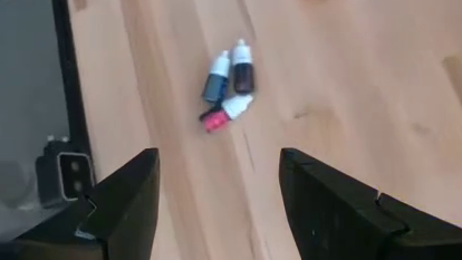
| fingertip distance (the dark food coloring bottle at pixel (242, 59)) | 8.7 inches |
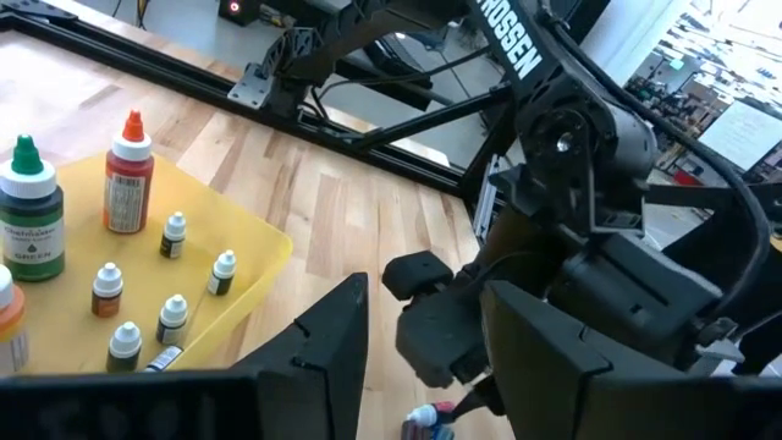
| fingertip distance (the dark food coloring bottle at pixel (31, 194)) | 11.5 inches |
